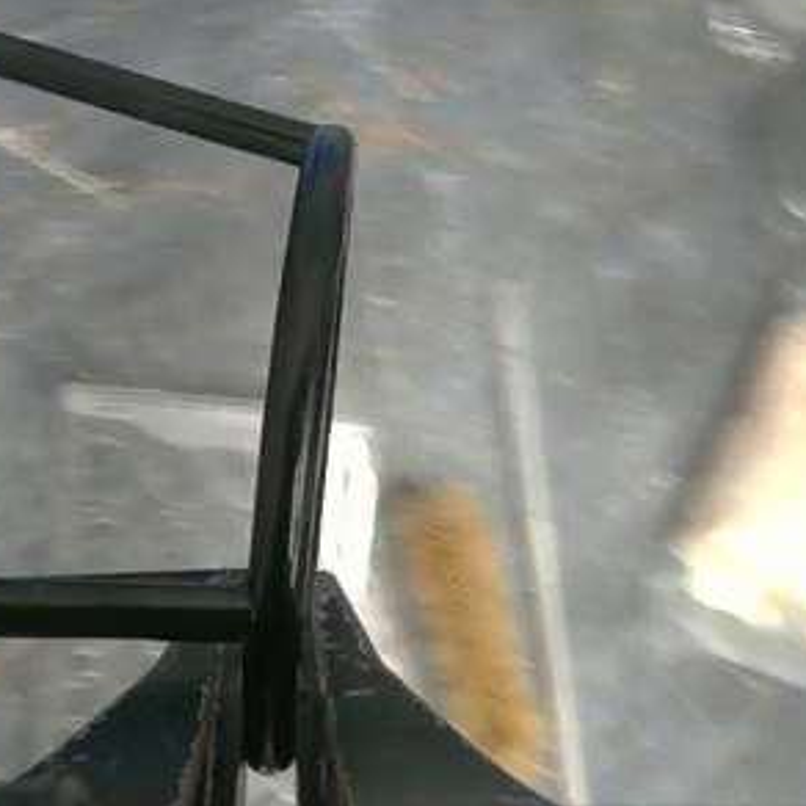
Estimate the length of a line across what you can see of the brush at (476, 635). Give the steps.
Real size ~ 2.6 cm
Edge pixels: (431, 647), (517, 625)
Size in pixels = sqrt((517 - 431)**2 + (647 - 625)**2) = 89 px
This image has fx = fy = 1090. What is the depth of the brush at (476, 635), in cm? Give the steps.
Distance from the camera = focal length * real size / size in pixels = 1090 * 2.6 / 89 = 31.8 cm
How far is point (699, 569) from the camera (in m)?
0.336
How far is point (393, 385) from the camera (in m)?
0.309
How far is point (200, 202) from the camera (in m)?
0.288
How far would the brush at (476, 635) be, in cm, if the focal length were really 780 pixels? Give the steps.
Distance from the camera = focal length * real size / size in pixels = 780 * 2.6 / 89 = 22.8 cm
